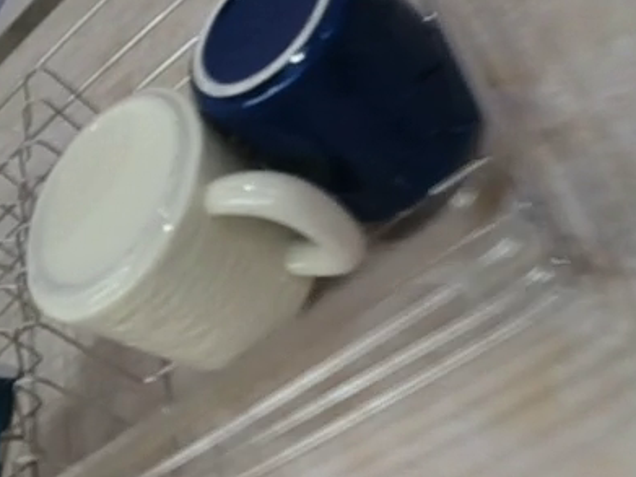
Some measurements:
Q: Is the spot at [521, 111] more distant from the camera than 10 cm? Return a boolean.
A: true
Q: Give me the range from the camera to the spot at [134, 51]. Report lengths in cm.
A: 60.0 cm from the camera.
Q: How much distance lies between the spot at [313, 137] and the spot at [409, 157], point to point (cm)?
A: 4.1 cm or so.
Q: Which is the more distant of the spot at [313, 137] and the spot at [47, 74]?
A: That would be the spot at [47, 74].
Q: Which one's nearer, the spot at [409, 157] or the spot at [65, 17]?
A: The spot at [409, 157] is closer.
Q: How far off is the spot at [345, 168] from whoever took this picture (cm)?
A: Looks like 30.9 cm.
Q: What is the distance between the spot at [345, 168] and the spot at [521, 111], measured point to point (cm)?
A: roughly 9.1 cm
